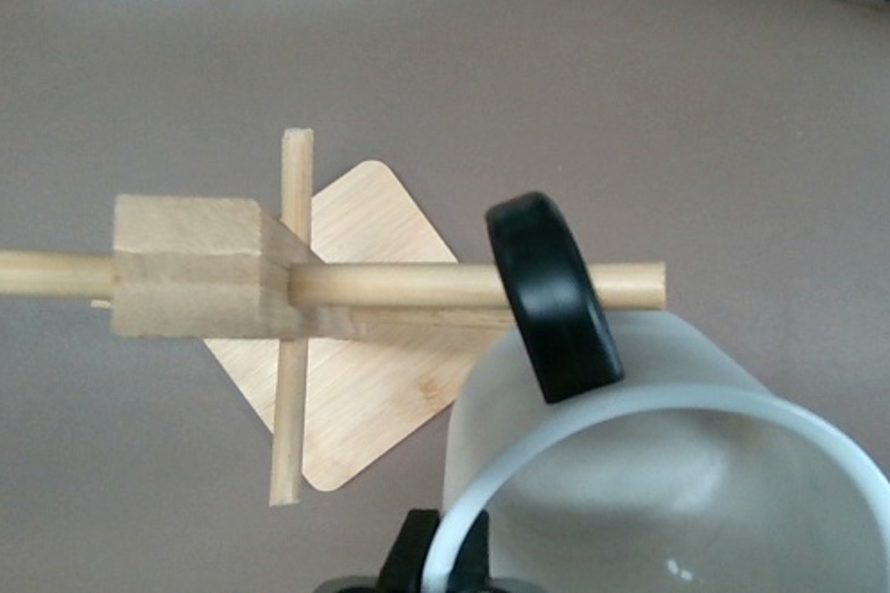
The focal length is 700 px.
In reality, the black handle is 1.5 centimeters wide.
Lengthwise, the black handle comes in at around 3.8 centimeters.
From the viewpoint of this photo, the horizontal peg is 15.4 centimeters away.
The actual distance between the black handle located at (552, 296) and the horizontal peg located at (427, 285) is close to 3.8 centimeters.
